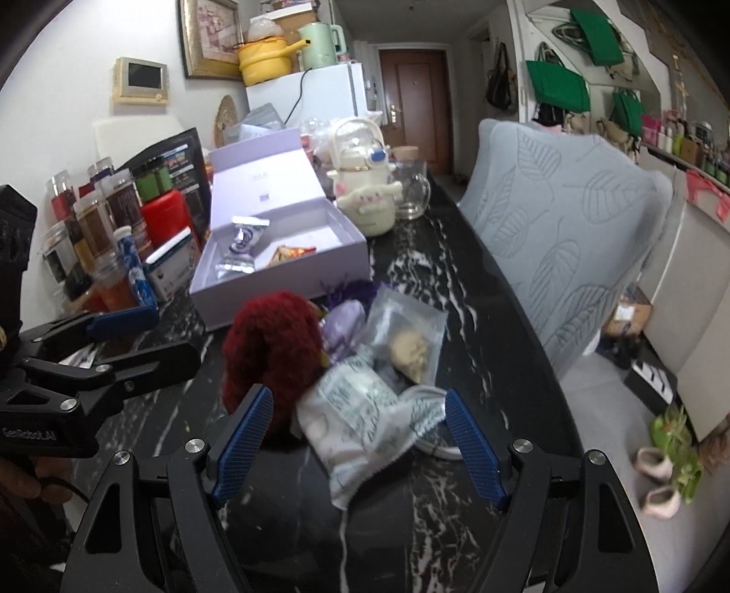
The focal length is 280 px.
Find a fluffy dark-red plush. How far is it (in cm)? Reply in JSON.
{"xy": [274, 351], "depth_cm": 17.3}
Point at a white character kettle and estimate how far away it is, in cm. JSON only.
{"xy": [365, 192], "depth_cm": 38.3}
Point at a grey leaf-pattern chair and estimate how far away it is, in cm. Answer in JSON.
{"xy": [570, 228], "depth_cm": 30.1}
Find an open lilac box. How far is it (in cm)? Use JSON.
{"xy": [312, 271], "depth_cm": 32.3}
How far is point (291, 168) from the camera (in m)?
0.535
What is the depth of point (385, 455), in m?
0.151
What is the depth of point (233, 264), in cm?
40.5
